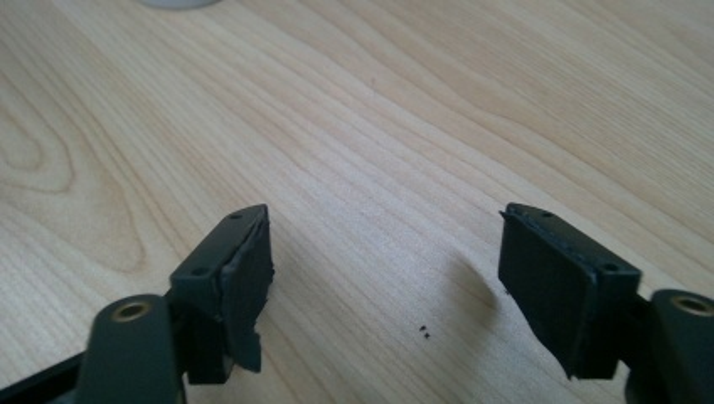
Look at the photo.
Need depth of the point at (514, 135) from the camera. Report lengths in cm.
Roughly 13.8 centimeters from the viewpoint.
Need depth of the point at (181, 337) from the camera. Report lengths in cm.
Roughly 6.1 centimeters from the viewpoint.
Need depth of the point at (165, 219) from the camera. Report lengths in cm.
Roughly 11.1 centimeters from the viewpoint.
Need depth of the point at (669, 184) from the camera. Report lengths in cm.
Roughly 13.4 centimeters from the viewpoint.
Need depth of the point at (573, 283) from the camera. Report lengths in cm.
Roughly 6.6 centimeters from the viewpoint.
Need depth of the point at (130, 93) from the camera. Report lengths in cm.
Roughly 13.2 centimeters from the viewpoint.
